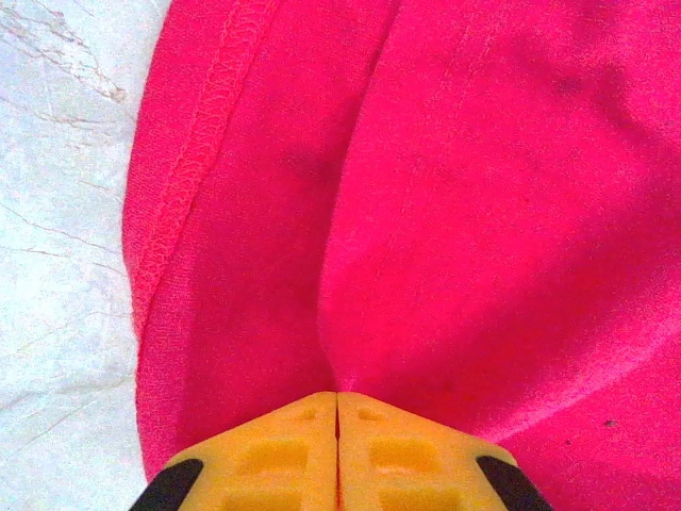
gripper lateral delta to the red cloth @ (410, 204): right by 1.7 cm
wrist cam up-down from the gripper axis to the red cloth @ (410, 204): up by 4.0 cm
end effector to the red cloth @ (410, 204) axial: 2.7 cm
